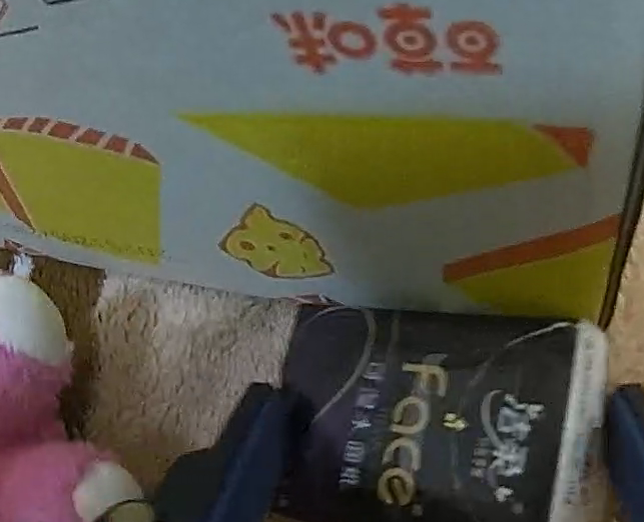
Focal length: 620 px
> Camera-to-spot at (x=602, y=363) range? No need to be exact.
about 108 millimeters
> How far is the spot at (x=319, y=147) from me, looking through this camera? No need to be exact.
about 84 millimeters
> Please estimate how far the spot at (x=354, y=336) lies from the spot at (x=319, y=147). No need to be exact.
about 52 millimeters
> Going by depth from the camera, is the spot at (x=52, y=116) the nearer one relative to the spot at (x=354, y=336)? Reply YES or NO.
YES
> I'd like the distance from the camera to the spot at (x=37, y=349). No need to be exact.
about 112 millimeters
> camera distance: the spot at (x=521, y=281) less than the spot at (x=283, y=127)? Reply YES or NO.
NO
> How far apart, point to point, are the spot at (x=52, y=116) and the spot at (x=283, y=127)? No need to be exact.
about 44 millimeters
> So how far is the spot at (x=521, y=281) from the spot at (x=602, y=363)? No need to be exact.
about 25 millimeters
